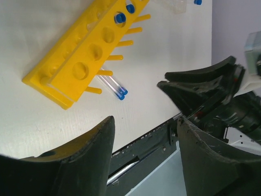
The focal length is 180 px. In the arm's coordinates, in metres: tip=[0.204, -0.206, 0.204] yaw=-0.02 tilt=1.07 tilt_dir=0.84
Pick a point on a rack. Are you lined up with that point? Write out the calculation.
Rack: pixel (91, 65)
Where the gripper would land if lowered vertically: (55, 98)
Error right in the picture: about 0.017 m
Error up in the picture: about 0.048 m
Picture right, in the arm's axes = (cos(yaw), sin(yaw)) = (cos(-0.02), sin(-0.02)) = (1.000, -0.020)
Picture up, in the arm's axes = (-sin(yaw), cos(yaw)) = (0.020, 1.000)
Move = error right * picture right + error up * picture up = 0.017 * (1.000, -0.020) + 0.048 * (0.020, 1.000) = (0.018, 0.048) m
Goal = tip + move = (0.204, -0.206) + (0.018, 0.048) = (0.222, -0.158) m
Distance to move = sqrt(0.018^2 + 0.048^2) = 0.051 m
Lined up (within 0.02 m)? 0.051 >= 0.02, so no
